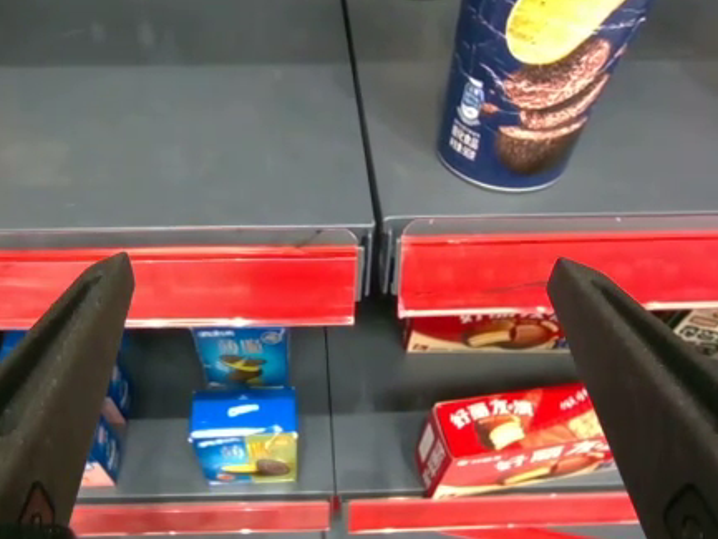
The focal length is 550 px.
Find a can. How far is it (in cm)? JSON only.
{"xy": [543, 40], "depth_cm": 21.2}
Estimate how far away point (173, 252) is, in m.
0.26
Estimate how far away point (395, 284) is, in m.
0.27
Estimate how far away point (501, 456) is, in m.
0.51
